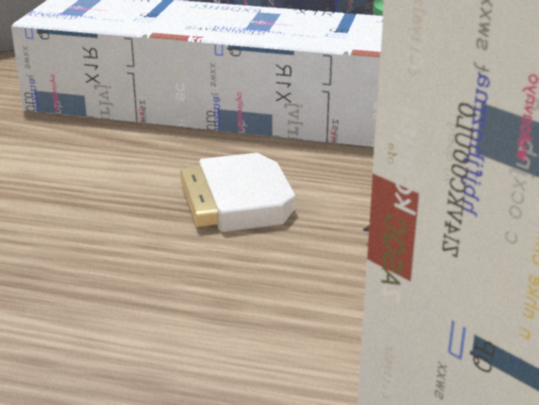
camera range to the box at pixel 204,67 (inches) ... 14.5
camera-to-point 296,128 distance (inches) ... 14.7
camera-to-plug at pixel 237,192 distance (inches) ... 12.6
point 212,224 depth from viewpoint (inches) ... 12.3
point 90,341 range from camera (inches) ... 10.3
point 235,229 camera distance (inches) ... 12.4
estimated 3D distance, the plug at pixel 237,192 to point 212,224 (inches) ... 0.6
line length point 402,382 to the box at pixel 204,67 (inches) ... 8.3
